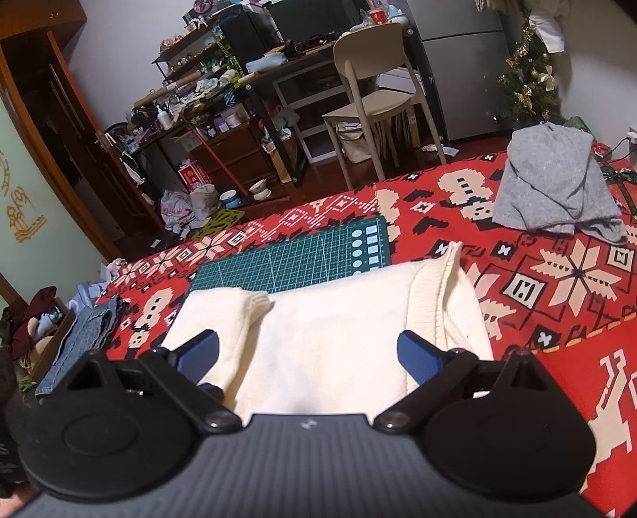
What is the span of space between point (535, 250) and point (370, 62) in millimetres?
980

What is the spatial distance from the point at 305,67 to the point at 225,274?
1702 millimetres

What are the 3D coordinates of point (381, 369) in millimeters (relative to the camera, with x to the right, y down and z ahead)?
(55, 81, 205)

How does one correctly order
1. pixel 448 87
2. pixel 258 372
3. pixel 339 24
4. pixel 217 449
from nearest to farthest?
pixel 217 449
pixel 258 372
pixel 448 87
pixel 339 24

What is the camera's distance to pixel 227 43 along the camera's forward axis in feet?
4.813

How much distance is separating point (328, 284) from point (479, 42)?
64.93 inches

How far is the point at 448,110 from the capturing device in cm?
134.8

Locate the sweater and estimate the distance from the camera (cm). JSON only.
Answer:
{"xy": [330, 326], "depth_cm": 25.8}

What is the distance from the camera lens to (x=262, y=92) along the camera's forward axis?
5.625 feet

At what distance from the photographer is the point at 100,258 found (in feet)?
5.519

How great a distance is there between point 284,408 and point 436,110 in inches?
67.77

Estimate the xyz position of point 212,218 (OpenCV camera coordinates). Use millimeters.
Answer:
(-699, -310, 2078)

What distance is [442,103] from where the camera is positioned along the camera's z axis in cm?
132.9

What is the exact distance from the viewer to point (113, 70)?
66.79 inches

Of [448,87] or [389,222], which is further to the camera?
[448,87]

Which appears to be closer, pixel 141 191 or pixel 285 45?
pixel 285 45

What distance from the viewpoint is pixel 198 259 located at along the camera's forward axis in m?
0.512

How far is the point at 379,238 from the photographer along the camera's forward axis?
13.76 inches
